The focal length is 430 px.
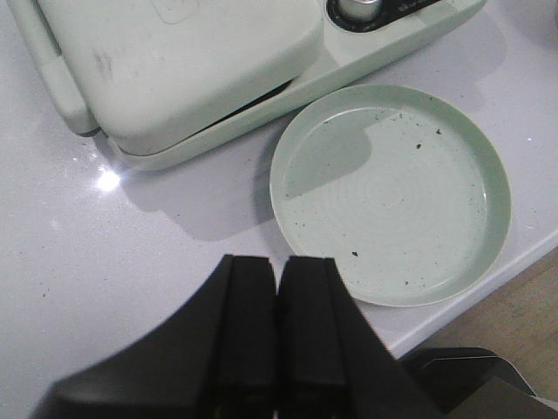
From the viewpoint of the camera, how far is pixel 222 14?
0.916 feet

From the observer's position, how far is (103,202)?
0.34 metres

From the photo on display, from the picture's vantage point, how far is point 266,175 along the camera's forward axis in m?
0.35

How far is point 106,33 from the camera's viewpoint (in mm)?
280

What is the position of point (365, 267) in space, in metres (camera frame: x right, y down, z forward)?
(0.064, 0.058, 0.321)

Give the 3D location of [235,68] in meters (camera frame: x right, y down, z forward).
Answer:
(-0.028, -0.077, 0.272)

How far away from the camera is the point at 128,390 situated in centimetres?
6.2

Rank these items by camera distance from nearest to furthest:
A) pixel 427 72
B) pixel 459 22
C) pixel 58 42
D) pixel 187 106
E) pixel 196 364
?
pixel 196 364
pixel 187 106
pixel 58 42
pixel 459 22
pixel 427 72

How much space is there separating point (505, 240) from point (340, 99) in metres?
0.17

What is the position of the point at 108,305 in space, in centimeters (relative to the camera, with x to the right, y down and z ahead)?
(-12.4, 8.3, 31.1)

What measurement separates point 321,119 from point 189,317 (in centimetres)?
29.8

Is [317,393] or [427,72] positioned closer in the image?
[317,393]

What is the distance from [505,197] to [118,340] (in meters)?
0.30

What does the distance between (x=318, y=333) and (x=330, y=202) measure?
0.856ft

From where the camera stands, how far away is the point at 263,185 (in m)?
0.35

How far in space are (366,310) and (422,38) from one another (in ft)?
0.73

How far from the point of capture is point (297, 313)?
8.7 cm

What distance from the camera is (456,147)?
1.182 ft

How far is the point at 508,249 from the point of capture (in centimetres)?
33.4

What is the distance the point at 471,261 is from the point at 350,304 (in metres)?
0.26

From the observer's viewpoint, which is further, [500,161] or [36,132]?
[36,132]

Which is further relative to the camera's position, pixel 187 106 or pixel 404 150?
pixel 404 150

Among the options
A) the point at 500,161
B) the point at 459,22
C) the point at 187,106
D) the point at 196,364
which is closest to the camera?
the point at 196,364
